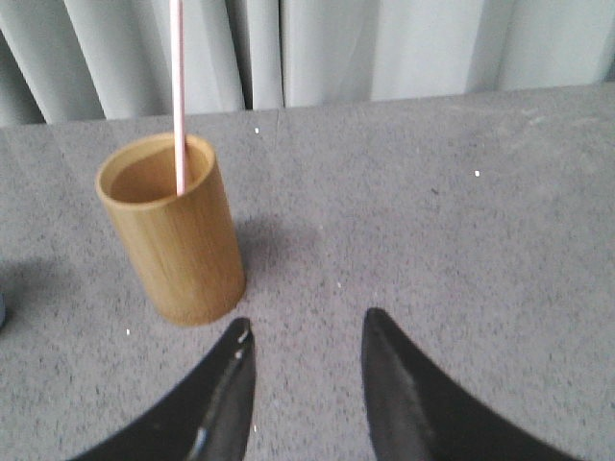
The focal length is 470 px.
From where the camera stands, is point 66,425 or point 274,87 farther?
point 274,87

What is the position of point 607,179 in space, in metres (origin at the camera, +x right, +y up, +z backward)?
(0.299, 0.040, -0.471)

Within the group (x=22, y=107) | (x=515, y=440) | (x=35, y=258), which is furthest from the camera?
(x=22, y=107)

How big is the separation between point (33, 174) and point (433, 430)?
0.593 m

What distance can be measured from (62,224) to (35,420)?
211mm

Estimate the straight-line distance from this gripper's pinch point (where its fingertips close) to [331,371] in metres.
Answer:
0.238

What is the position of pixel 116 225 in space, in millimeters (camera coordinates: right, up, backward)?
(-122, -4, -310)

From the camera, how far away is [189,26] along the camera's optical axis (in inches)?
21.76

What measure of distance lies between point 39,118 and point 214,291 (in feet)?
1.560

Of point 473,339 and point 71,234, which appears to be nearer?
point 473,339

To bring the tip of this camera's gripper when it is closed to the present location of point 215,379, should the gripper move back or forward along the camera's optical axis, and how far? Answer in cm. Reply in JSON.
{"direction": "back", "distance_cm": 3.4}

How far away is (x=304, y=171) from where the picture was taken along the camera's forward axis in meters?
0.518

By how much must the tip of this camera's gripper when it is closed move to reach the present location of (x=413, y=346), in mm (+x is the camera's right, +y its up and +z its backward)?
(18, 7, 23)

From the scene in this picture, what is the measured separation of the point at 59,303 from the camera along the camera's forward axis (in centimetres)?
40.5

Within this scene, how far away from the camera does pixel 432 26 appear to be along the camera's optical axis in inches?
22.63

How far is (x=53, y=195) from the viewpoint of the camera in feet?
1.703

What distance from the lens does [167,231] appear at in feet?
0.989

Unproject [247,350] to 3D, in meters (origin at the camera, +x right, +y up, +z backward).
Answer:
(-0.011, -0.026, -0.094)

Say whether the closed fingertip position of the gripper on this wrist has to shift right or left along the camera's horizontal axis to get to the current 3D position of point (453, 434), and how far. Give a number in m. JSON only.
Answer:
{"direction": "right", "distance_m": 0.017}

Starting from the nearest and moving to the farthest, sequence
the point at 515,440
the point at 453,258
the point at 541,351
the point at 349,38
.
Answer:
the point at 515,440, the point at 541,351, the point at 453,258, the point at 349,38

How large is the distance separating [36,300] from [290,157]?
28.7 centimetres

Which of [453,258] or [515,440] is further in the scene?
[453,258]

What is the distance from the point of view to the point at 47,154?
0.581m

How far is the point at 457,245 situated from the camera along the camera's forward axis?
0.421 metres

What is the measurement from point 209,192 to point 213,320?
120 millimetres

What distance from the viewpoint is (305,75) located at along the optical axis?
0.594m

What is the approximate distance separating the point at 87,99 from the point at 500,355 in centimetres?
60.2
